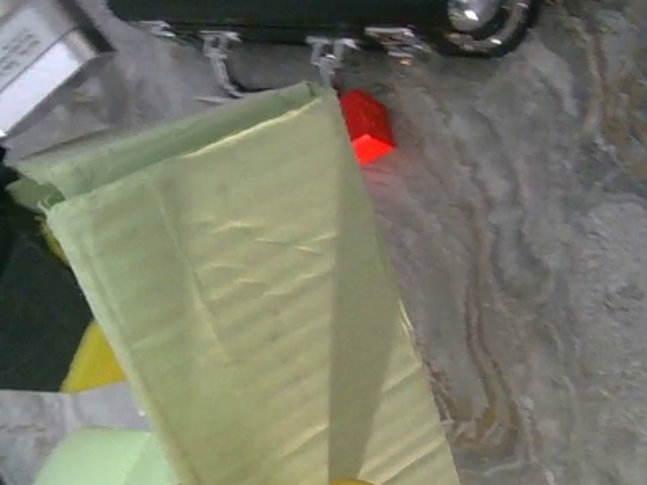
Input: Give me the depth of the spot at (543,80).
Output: 12.6 inches
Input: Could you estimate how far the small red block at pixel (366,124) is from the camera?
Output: 13.5 inches
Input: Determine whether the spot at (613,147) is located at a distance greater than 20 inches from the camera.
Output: no
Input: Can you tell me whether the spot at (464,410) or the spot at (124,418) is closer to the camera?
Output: the spot at (464,410)
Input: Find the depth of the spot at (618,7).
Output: 12.0 inches
